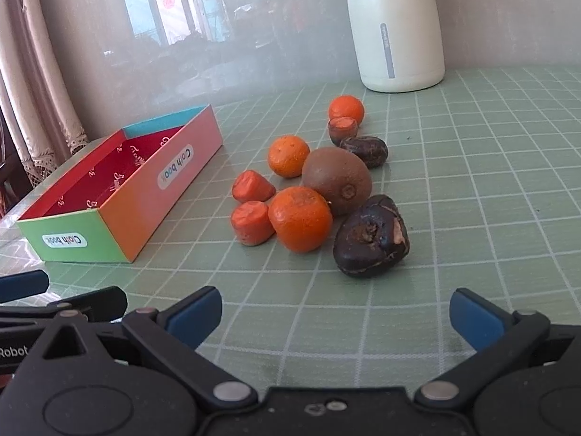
Prompt: To spot the green grid cloth at 567,194 near the beginning of an edge-to-edge sweep of the photo, should the sweep begin at the left or right edge?
Response: right

Prompt: If this photo were flipped upside down, would the brown kiwi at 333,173 appear above the dark wrinkled fruit at 373,239?
Response: no

